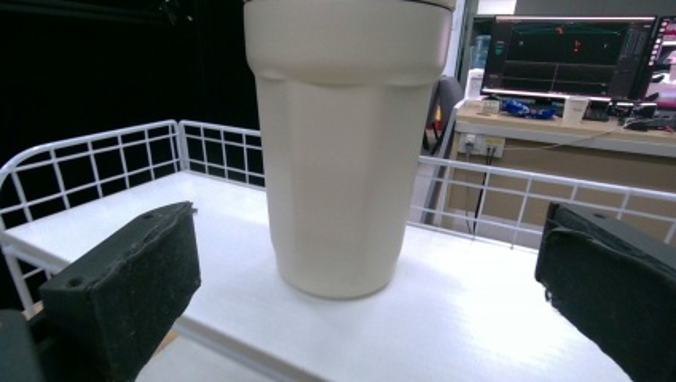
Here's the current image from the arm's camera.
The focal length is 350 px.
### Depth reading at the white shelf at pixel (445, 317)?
Close to 16.8cm.

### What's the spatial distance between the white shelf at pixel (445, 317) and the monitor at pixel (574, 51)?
174.9cm or so.

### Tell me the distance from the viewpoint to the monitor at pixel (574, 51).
The camera is 147.1cm from the monitor at pixel (574, 51).

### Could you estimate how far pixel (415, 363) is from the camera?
It's 14.2cm away.

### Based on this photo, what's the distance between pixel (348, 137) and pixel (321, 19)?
I get 4.4cm.

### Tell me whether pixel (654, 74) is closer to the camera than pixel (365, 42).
no

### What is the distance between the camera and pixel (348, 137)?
Roughly 14.1cm.

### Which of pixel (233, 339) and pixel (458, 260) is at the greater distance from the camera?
The farther one is pixel (458, 260).

